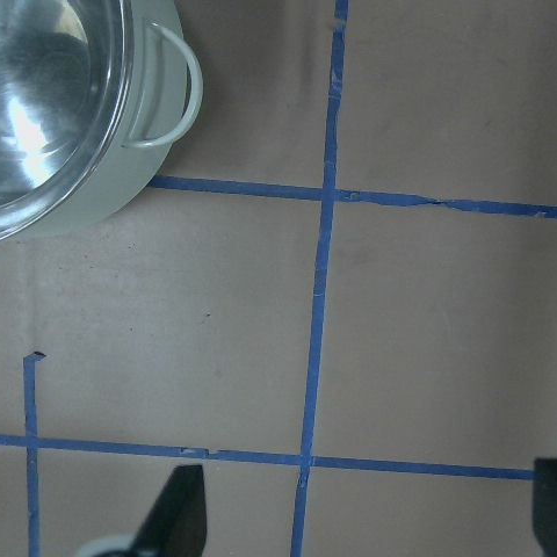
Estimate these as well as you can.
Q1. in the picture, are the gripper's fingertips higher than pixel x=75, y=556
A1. yes

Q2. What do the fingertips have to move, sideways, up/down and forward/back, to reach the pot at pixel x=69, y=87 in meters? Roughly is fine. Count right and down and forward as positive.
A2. (-0.19, -0.17, 0.24)

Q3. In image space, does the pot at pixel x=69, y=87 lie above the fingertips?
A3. yes

